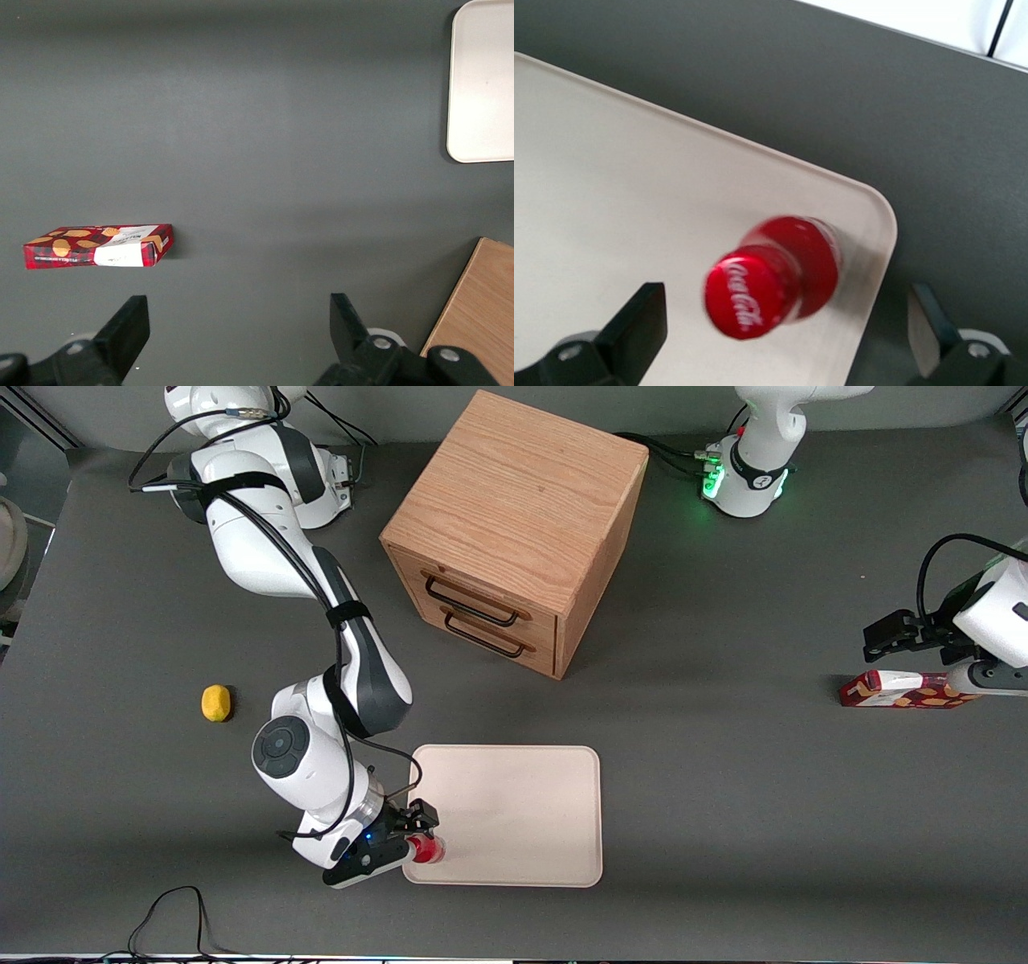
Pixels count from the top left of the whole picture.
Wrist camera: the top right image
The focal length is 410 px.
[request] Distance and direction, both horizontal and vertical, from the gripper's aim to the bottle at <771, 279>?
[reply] 0.2 centimetres to the left and 1.5 centimetres up to line up with the bottle at <771, 279>.
